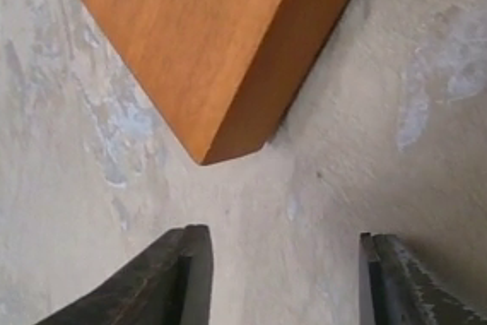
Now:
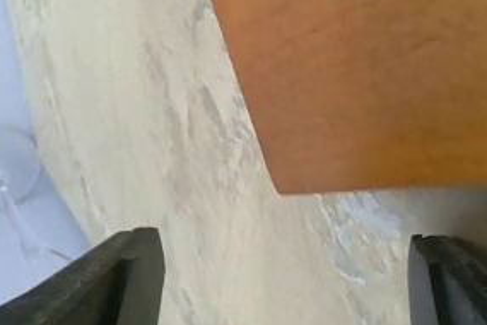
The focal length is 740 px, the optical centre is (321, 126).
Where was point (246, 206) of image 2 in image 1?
[37, 147]
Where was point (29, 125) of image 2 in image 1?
out of view
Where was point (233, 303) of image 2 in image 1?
[19, 252]
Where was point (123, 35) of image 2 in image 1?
out of view
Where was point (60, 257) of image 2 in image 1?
out of view
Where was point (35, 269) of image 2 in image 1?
out of view
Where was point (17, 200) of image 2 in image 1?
out of view
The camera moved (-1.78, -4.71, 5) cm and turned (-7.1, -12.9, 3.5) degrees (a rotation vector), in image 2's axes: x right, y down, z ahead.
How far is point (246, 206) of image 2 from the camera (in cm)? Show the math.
Same point in image 1: (37, 147)
Lens distortion: small
With the camera's turn undone = (37, 147) rotated by (7.1, 12.9, -3.5) degrees = (214, 68)
Disparity in y = 68 - 206 = -138 px
Pixels from centre = 68 - 126 = -58 px
Depth = (focal length * move down - pixels from centre * move ahead) / disparity = (740 * (-4.71) - (-58) * 5) / (-138) = (-3485.4 - (-290)) / (-138) = -3195.4 / (-138) = 23.2 cm
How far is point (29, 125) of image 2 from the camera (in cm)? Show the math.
Same point in image 1: out of view, so can't triangulate
Estimated depth: about 50.6 cm
